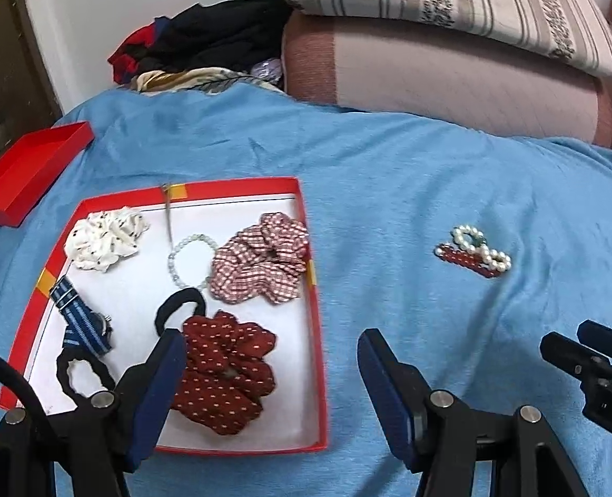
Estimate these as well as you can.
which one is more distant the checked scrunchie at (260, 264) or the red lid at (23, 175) the red lid
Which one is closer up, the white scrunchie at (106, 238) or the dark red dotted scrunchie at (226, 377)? the dark red dotted scrunchie
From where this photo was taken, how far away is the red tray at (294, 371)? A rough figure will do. 9 inches
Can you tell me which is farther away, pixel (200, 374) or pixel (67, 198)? pixel (67, 198)
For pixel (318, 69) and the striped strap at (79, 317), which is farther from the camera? pixel (318, 69)
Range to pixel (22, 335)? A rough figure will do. 8 inches
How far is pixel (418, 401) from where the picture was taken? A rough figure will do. 3 inches
